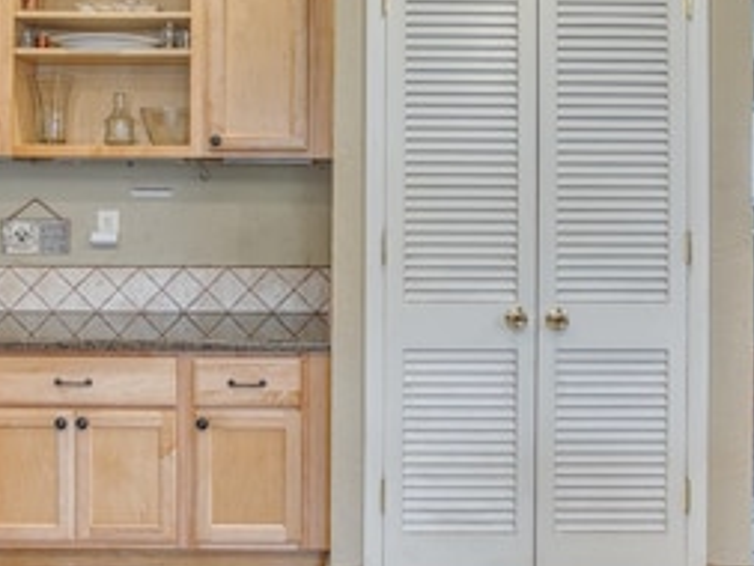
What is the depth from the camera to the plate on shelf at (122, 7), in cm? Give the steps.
Edges: (76, 6), (158, 6)
Real size across the line of sight ≈ 30.1 cm
Size in the image = 158 - 76 = 82 px
Focal length ≈ 800 px
Depth = focal length · real size / size in the image = 800 · 30.1 / 82 = 293.7 cm
